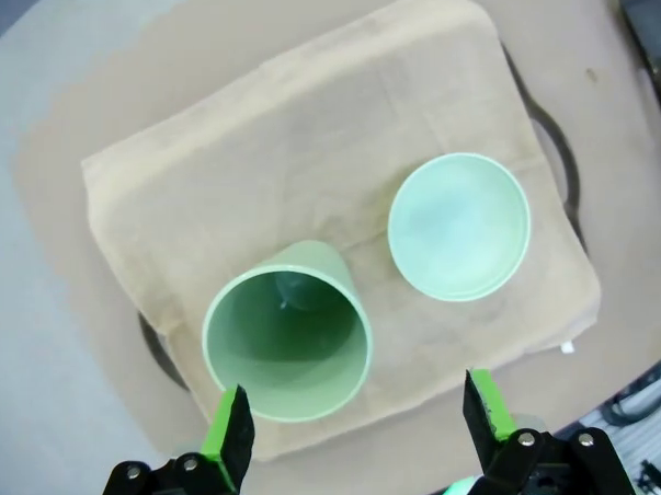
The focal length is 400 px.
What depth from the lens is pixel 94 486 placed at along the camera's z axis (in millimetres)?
416

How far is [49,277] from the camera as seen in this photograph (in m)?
0.37

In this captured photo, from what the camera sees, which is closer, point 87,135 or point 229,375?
point 229,375

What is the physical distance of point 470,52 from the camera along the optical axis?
30.0 centimetres

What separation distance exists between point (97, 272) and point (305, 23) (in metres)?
0.32

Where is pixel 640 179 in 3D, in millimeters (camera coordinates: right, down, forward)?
(333, -74, 331)

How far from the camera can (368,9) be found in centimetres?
31.6

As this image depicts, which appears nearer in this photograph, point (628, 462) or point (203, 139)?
point (203, 139)

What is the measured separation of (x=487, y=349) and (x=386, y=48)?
28.5cm

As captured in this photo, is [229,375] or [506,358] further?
[506,358]

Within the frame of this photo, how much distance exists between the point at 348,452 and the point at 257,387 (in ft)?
0.74

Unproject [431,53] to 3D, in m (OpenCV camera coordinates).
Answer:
(0.086, -0.166, 0.305)

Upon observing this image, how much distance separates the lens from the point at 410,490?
1.302 feet

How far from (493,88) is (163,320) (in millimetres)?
365

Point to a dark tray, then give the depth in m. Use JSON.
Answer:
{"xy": [562, 160], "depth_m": 0.303}

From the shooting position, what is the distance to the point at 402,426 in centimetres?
38.2

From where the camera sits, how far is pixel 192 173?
335mm

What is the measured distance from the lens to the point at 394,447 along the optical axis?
1.267ft
